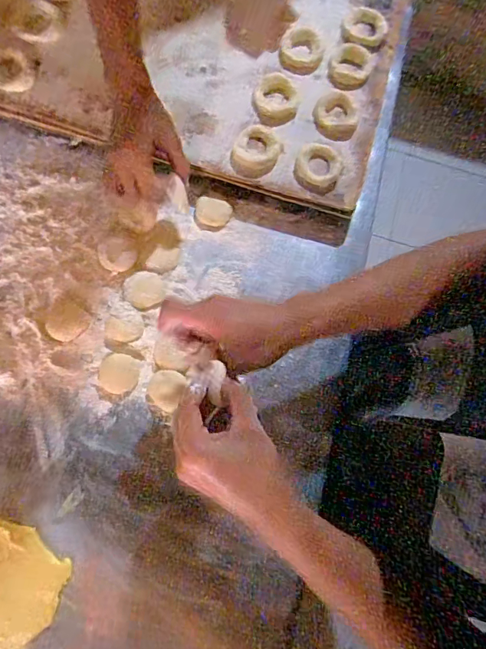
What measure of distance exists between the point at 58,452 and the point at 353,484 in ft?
1.036

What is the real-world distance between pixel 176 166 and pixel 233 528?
41.3 centimetres

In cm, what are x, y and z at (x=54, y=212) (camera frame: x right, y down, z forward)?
(-23.8, -14.1, 56.1)

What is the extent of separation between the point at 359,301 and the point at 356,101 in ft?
1.025

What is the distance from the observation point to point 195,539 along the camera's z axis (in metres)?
0.474

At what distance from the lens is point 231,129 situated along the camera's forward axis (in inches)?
22.77

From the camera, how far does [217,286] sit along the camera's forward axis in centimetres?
56.2

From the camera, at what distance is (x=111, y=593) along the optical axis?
1.455 ft

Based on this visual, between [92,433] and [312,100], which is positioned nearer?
[92,433]

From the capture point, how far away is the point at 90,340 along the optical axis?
51.6 cm

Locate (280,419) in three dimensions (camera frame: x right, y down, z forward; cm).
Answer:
(3.9, 9.8, 46.1)

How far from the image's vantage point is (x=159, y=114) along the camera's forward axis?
492 millimetres

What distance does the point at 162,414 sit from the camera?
0.512m

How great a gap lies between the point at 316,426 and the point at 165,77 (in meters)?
0.476

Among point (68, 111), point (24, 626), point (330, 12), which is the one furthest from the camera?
point (330, 12)

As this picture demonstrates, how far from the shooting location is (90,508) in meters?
0.478

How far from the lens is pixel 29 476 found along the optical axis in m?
0.475

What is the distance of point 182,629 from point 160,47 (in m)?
0.685

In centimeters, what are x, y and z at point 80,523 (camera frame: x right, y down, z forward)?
(-17.3, 21.1, 47.1)

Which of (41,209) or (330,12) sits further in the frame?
(330,12)

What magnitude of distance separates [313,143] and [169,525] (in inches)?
19.47

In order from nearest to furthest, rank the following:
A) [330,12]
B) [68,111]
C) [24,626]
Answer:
1. [24,626]
2. [68,111]
3. [330,12]

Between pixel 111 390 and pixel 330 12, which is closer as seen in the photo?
pixel 111 390
